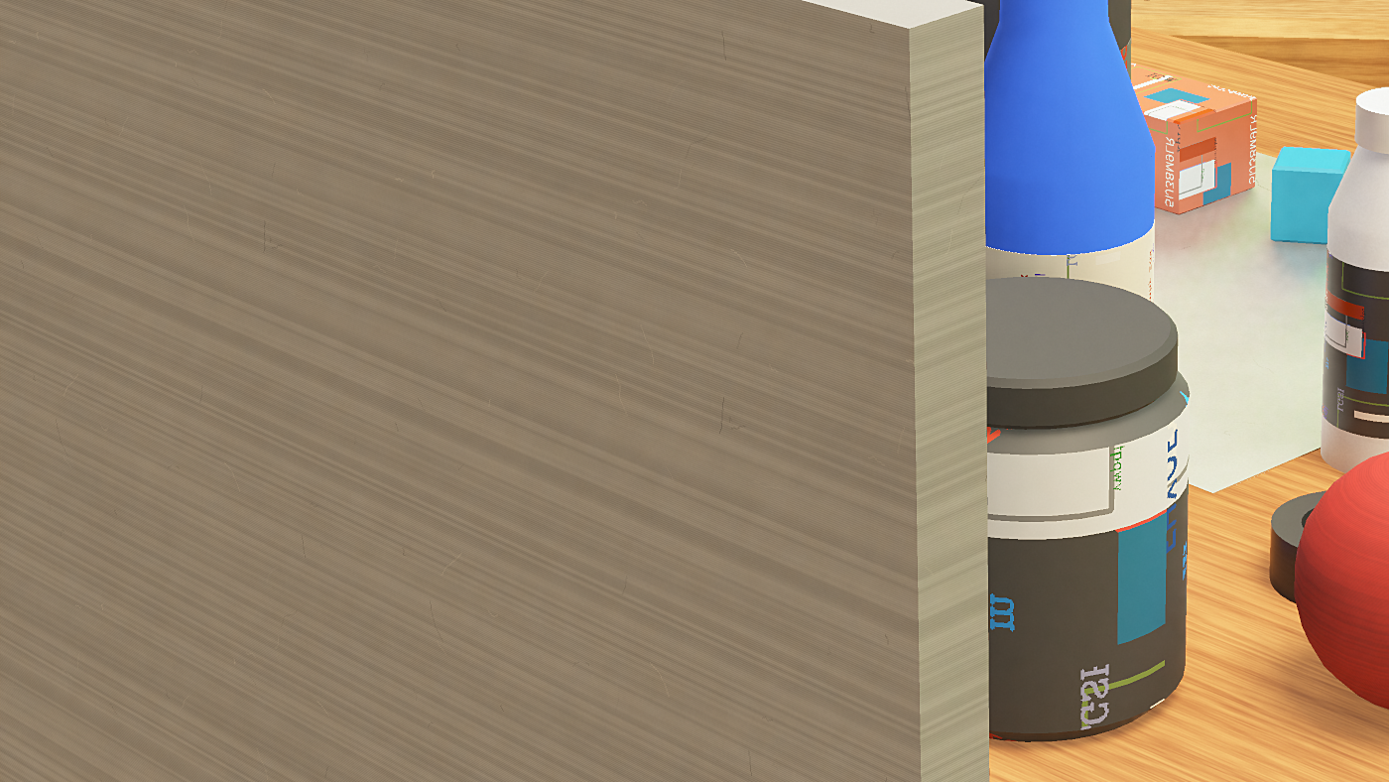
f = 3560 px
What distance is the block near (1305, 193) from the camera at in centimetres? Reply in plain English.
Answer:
Relative to the camera, the block near (1305, 193) sits at a depth of 136 centimeters.
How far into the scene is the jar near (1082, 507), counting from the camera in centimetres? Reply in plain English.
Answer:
Looking through the camera, the jar near (1082, 507) is about 98 centimeters away.
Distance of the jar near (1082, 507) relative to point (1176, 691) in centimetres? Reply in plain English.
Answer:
The estimated distance from the jar near (1082, 507) to point (1176, 691) is 9 centimeters.
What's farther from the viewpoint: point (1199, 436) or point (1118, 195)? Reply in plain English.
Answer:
Given point (1199, 436) and point (1118, 195), the farther one from the lens is point (1199, 436).
